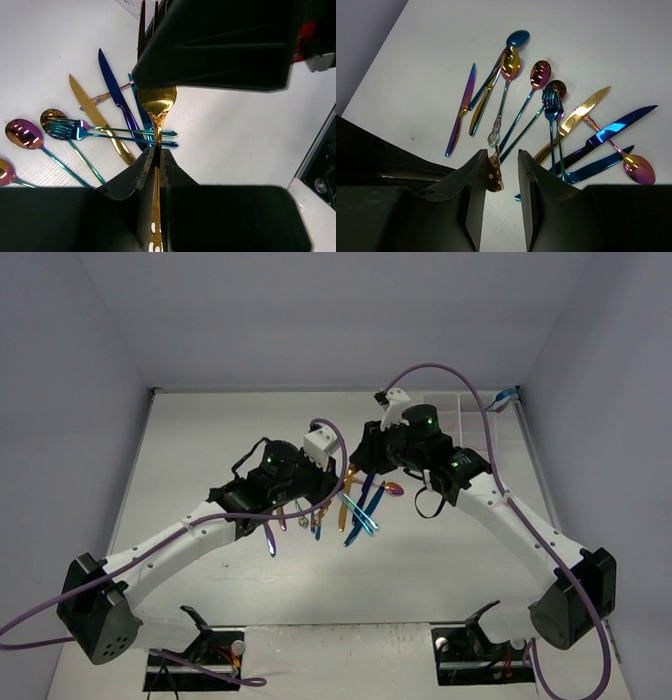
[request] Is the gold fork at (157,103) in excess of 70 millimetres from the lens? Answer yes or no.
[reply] yes
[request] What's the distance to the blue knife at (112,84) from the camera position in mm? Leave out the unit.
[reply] 367
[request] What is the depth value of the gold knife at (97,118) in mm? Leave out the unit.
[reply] 350
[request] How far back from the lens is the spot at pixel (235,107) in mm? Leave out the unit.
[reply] 412
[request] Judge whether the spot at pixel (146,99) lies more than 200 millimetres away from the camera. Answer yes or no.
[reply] no
